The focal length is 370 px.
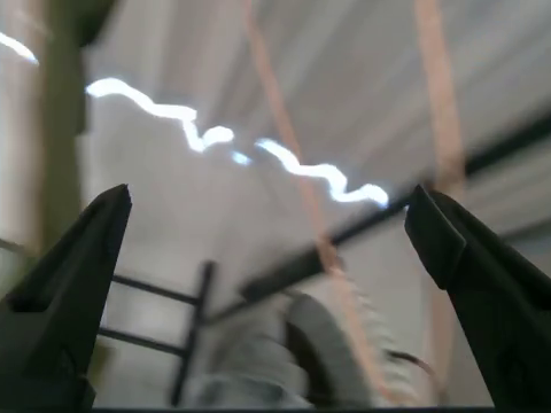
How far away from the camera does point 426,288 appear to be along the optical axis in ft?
4.874

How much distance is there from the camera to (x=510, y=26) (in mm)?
826

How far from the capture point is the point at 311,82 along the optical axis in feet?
3.438

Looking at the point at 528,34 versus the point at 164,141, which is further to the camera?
the point at 164,141

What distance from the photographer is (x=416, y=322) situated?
1.396 meters

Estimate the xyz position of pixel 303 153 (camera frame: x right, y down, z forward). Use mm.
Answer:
(96, -192, 1343)

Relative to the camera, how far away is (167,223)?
1.128 meters

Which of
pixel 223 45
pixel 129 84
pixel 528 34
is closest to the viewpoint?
pixel 528 34

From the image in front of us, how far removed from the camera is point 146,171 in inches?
45.63

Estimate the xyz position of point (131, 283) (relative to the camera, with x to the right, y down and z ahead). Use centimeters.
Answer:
(-40.8, 21.8, 101.7)

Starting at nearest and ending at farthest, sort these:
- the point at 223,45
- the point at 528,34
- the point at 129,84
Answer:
the point at 528,34 → the point at 223,45 → the point at 129,84

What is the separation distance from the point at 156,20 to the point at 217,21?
0.170 m

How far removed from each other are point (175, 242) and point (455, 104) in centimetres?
87.3

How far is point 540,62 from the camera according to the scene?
87.9 centimetres

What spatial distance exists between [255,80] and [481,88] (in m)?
0.580

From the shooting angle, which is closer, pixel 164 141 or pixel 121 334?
pixel 121 334

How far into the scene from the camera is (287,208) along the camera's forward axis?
133.2cm

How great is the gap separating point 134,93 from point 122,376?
2.886 feet

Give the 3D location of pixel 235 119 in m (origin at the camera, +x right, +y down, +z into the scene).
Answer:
(-0.134, -0.289, 1.228)

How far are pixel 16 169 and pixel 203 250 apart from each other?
0.595 metres

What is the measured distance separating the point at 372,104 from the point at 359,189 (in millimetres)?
437

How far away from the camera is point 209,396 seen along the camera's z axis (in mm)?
594

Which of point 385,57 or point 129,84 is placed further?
point 129,84
